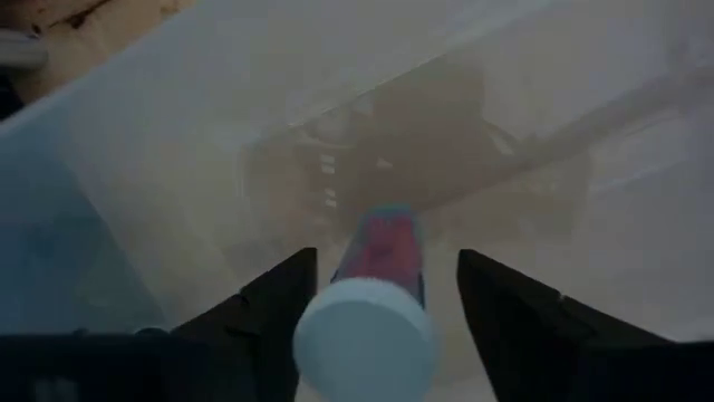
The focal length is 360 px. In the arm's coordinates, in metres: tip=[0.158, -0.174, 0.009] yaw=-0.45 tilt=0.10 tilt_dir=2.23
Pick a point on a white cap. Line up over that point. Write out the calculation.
White cap: pixel (365, 337)
Where the gripper would land: (392, 267)
Error right in the picture ≈ -0.005 m
Error up in the picture ≈ 0.008 m, ignoring height (the point only appears below the landing spot because of the viewpoint)
Picture right, in the arm's axes = (cos(yaw), sin(yaw)) = (cos(-0.45), sin(-0.45)) = (0.900, -0.435)
Picture up, in the arm's axes = (-sin(yaw), cos(yaw)) = (0.435, 0.900)
Move = error right · picture right + error up · picture up = -0.005 · (0.900, -0.435) + 0.008 · (0.435, 0.900) = (-0.001, 0.009) m
Goal = tip + move = (0.158, -0.174) + (-0.001, 0.009) = (0.157, -0.165) m
Length of the move = √((-0.001)² + 0.009²) = 0.009 m
Lined up before the move (within 0.02 m)? 0.009 < 0.02, so yes
